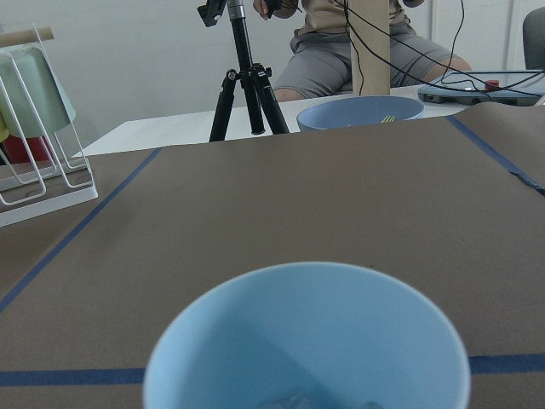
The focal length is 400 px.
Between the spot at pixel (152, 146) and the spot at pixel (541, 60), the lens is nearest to the spot at pixel (152, 146).
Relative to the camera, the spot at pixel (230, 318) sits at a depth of 127 millimetres.
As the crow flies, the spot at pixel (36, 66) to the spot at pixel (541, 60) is 1680 millimetres.
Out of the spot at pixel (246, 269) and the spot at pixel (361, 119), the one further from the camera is the spot at pixel (361, 119).
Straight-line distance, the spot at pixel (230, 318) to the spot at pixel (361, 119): 623 millimetres.
